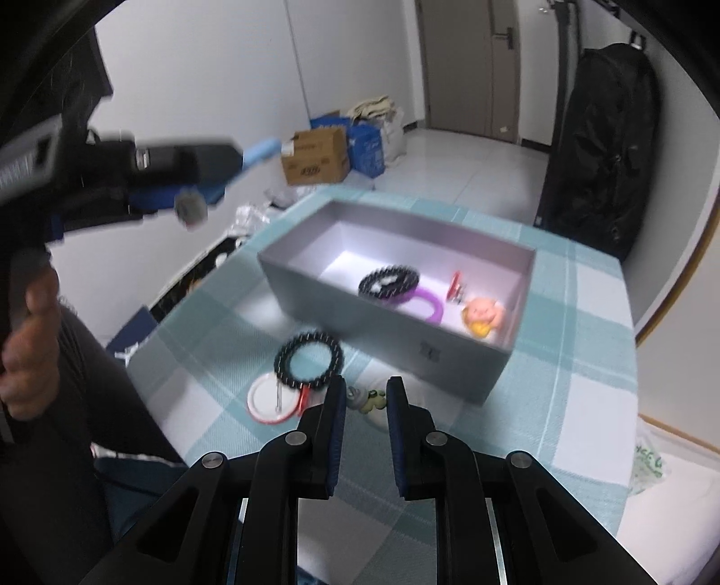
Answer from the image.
Q: Is the camera closer to the point at 395,492 than to the white badge @ 272,401? Yes or no?
A: yes
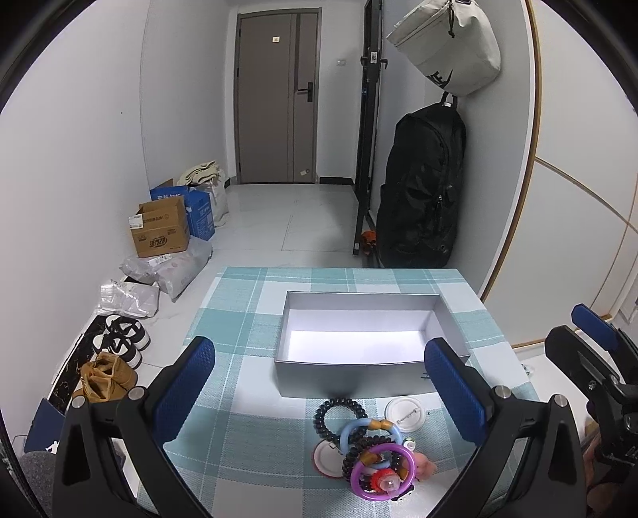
Q: Is the camera closer to the point at 338,190 than to the open box @ 359,330? Yes or no?
A: no
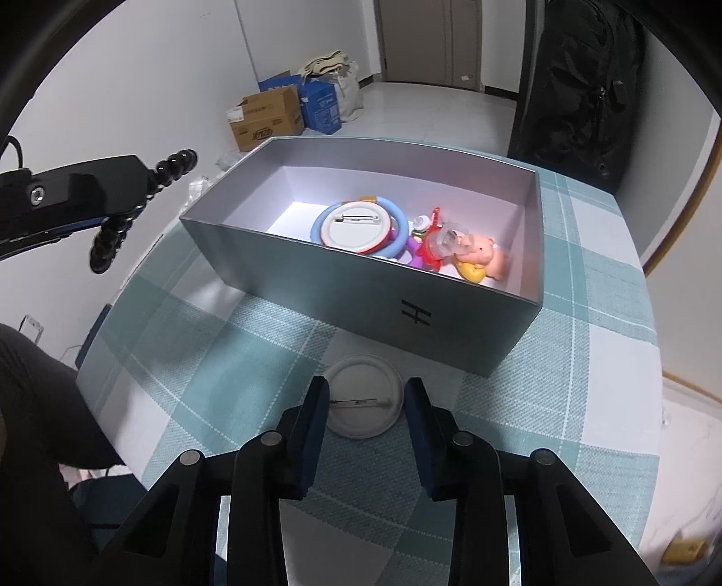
Q: Is the camera closer to the box @ 343,289 than to the point at 281,388? Yes or no?
A: yes
